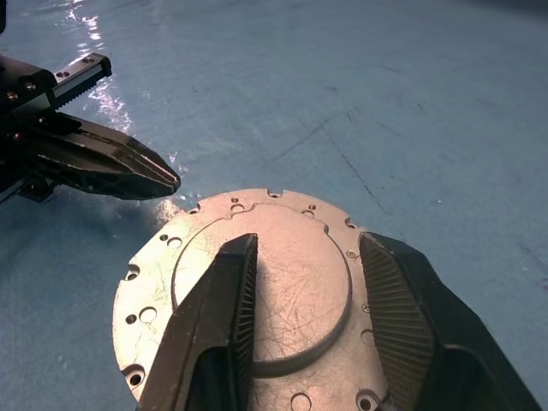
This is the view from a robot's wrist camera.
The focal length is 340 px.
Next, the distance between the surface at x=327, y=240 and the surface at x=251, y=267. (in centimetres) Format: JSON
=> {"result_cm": 3.2}
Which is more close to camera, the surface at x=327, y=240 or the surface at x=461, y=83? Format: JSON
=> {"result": "surface at x=327, y=240"}
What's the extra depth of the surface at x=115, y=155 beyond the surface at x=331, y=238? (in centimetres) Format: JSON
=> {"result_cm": 3.6}
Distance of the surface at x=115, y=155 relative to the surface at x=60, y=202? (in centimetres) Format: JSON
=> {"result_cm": 8.4}
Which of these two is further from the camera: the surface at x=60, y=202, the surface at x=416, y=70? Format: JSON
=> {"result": "surface at x=416, y=70"}
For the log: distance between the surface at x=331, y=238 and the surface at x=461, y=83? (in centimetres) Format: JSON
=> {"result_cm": 24.6}
